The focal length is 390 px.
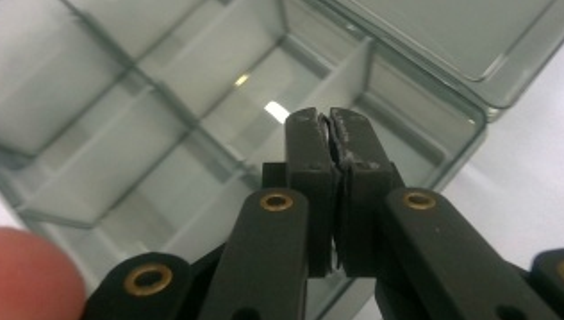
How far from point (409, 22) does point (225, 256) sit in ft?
0.512

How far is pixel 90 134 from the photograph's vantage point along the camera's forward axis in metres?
0.187

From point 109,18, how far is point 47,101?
45mm

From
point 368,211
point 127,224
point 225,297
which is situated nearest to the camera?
point 225,297

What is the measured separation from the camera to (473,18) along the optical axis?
173 mm

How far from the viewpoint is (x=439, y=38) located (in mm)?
173

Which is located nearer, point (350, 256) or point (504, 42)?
point (350, 256)

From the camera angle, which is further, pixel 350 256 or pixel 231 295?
pixel 350 256

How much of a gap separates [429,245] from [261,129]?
12.1 centimetres

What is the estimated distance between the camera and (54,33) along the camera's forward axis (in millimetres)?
203

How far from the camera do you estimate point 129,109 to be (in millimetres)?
141

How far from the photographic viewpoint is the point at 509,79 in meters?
0.164

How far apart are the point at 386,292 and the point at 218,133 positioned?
118mm

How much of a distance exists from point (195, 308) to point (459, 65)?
155 mm

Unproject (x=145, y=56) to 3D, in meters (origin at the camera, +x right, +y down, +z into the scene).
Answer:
(-0.067, -0.051, 0.193)

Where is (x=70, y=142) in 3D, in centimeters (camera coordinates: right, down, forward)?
(-10.0, -0.9, 18.7)

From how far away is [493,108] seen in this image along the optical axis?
0.161 metres

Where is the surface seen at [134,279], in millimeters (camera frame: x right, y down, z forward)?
(-23, 19, 62)

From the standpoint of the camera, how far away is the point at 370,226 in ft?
0.264

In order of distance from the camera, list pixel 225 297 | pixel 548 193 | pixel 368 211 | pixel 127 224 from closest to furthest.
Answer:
pixel 225 297 < pixel 368 211 < pixel 548 193 < pixel 127 224

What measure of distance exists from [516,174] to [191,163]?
13.7 centimetres

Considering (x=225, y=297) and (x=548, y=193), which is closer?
(x=225, y=297)

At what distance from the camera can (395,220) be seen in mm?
69
